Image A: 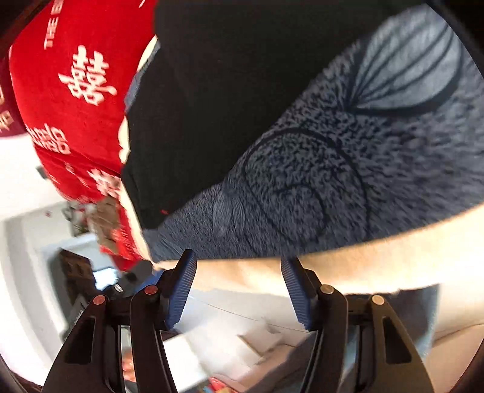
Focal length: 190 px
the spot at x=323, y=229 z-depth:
3 inches
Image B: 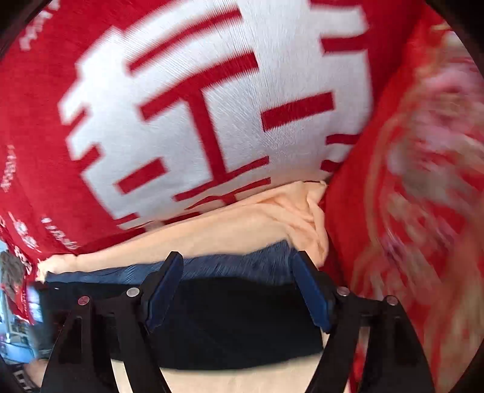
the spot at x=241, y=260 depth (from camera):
9 inches
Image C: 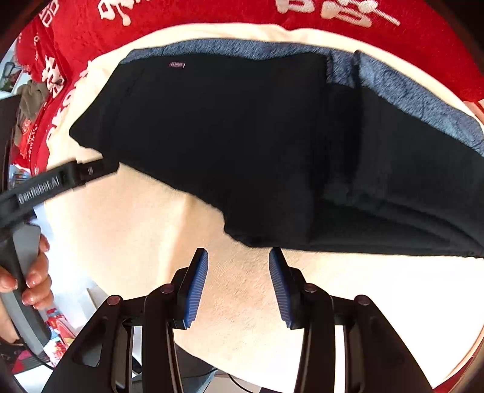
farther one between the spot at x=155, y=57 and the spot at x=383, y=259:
the spot at x=155, y=57
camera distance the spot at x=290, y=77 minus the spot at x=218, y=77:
-1 inch
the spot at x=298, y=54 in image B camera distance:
4 inches
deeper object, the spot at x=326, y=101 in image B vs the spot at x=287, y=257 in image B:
the spot at x=287, y=257 in image B
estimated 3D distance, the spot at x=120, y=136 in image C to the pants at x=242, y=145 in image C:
6 inches
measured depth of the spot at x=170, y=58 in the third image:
7 inches
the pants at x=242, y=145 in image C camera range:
6 inches
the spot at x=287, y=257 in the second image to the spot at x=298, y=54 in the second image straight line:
8 inches
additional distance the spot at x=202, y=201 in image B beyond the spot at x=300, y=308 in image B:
2 inches
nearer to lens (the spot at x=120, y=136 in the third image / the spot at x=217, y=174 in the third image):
the spot at x=217, y=174 in the third image
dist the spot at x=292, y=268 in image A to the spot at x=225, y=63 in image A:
6 inches
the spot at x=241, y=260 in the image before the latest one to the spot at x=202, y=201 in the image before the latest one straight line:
3 inches
